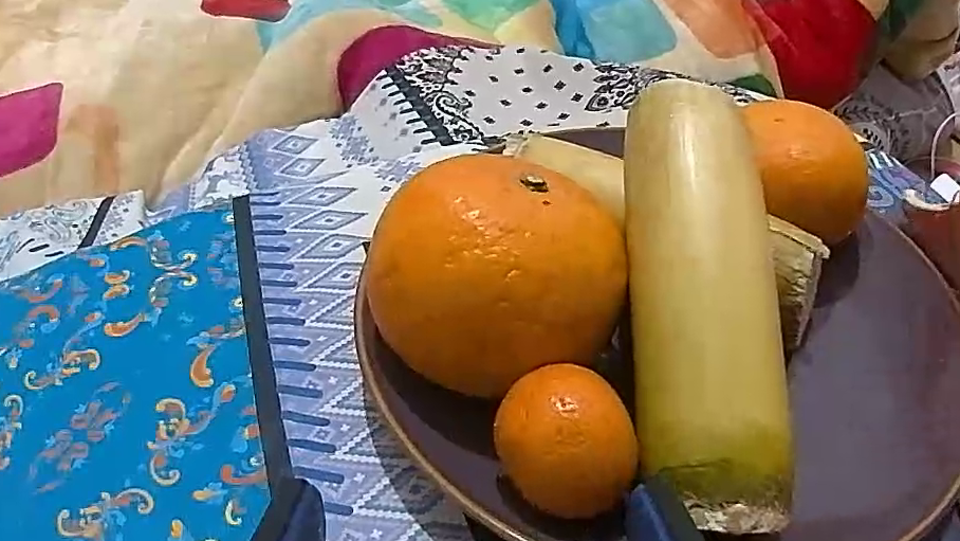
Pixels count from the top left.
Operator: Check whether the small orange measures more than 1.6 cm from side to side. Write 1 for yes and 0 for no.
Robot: 1
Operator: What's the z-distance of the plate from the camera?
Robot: 17.0 cm
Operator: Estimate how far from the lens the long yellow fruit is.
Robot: 13.4 cm
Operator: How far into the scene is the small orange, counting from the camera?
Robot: 12.7 cm
